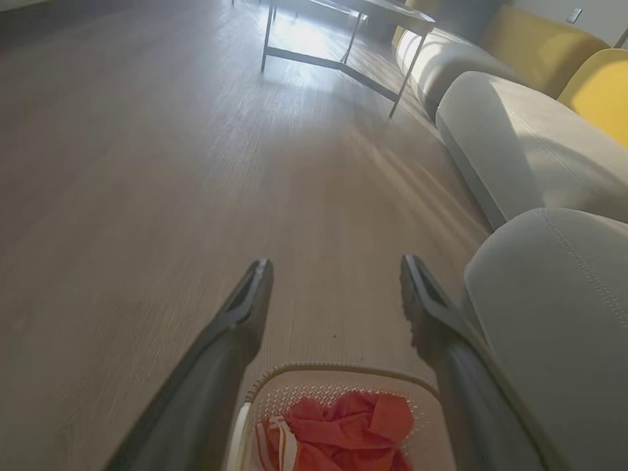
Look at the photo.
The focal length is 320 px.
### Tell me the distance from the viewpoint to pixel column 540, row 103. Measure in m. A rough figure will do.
1.15

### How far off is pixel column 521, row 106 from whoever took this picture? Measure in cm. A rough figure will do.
109

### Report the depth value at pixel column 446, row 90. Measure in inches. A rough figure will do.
66

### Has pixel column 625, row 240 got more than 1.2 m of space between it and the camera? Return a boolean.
false

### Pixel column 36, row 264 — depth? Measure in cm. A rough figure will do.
64

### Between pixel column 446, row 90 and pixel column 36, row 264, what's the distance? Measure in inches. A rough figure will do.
73

